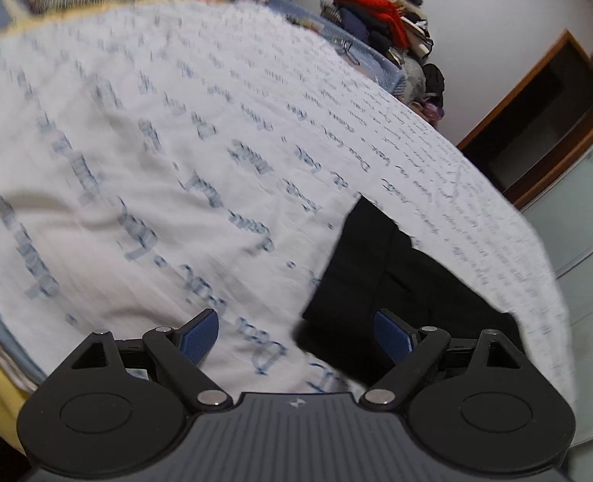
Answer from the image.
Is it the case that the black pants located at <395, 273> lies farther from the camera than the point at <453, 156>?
No
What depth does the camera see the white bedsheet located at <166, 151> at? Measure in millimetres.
201 mm or so.
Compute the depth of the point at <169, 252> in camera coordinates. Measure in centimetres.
It's roughly 15.8 cm from the lens.
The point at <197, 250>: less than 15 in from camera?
Yes
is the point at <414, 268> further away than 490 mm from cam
No
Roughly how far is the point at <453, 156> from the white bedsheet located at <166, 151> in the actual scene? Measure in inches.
It's about 27.2 in.
